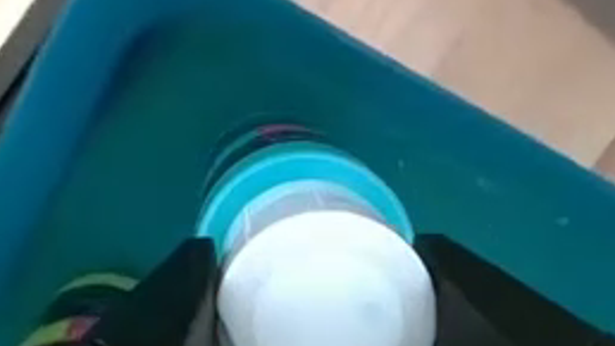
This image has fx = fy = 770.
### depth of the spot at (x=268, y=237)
It's roughly 3.5 inches from the lens.

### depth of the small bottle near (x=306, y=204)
It's roughly 3.8 inches from the lens.

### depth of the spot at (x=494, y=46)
It's roughly 7.6 inches from the lens.

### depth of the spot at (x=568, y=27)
It's roughly 7.6 inches from the lens.

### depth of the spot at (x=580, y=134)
It's roughly 7.8 inches from the lens.

